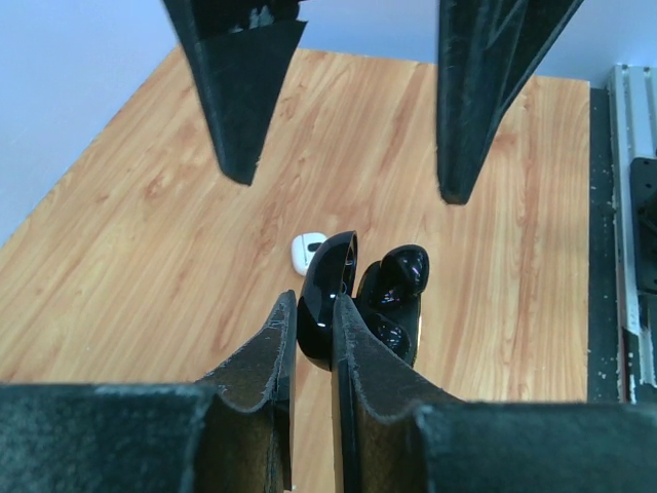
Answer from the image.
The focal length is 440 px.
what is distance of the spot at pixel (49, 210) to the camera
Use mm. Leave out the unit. 602
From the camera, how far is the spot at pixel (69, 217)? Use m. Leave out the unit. 0.593
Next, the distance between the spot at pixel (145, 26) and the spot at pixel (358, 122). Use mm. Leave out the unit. 406
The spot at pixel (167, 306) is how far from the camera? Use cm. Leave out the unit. 50.3
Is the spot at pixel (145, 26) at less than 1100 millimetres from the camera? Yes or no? yes
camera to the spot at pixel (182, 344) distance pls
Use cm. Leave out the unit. 47.5
